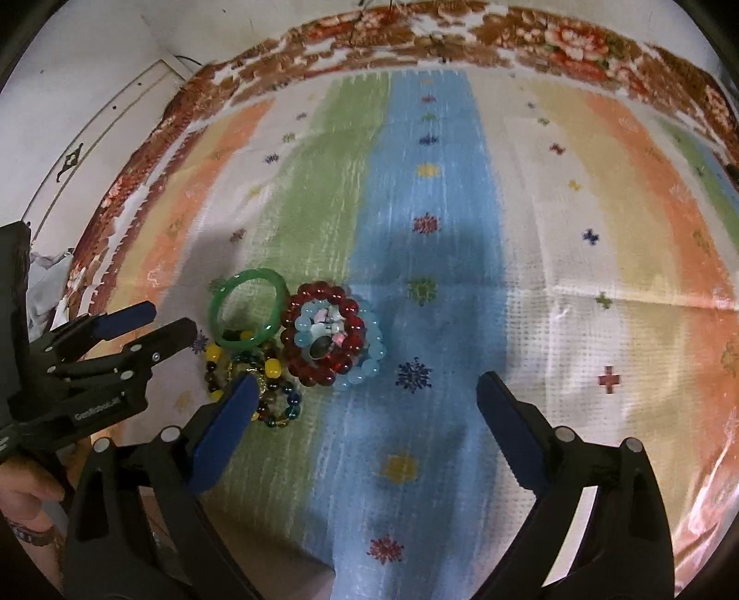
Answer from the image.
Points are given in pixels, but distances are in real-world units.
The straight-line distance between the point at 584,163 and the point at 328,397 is 32.8 cm.
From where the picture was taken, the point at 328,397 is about 17.9 cm away.
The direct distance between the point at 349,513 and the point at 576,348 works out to 18.0 cm.
